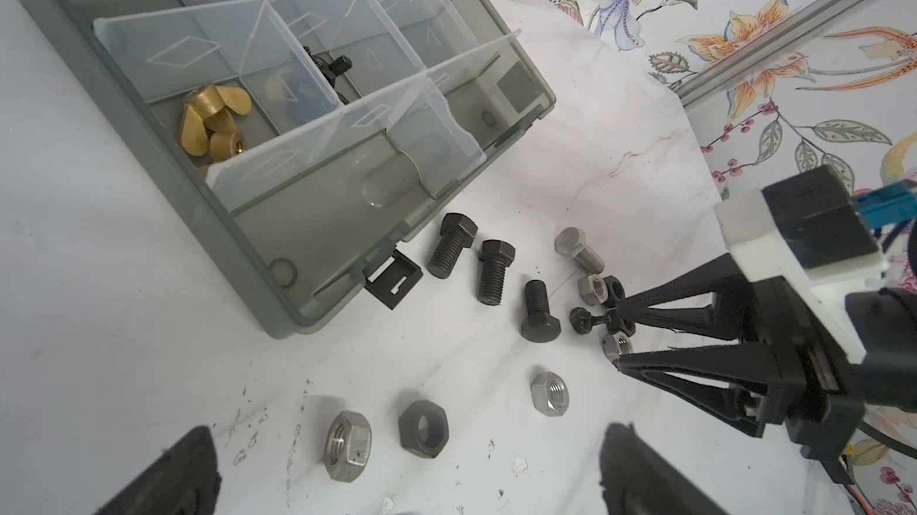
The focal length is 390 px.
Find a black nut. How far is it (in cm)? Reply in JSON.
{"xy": [424, 434], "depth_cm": 20.5}
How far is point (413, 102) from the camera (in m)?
0.252
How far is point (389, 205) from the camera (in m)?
0.261
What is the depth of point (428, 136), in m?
0.259
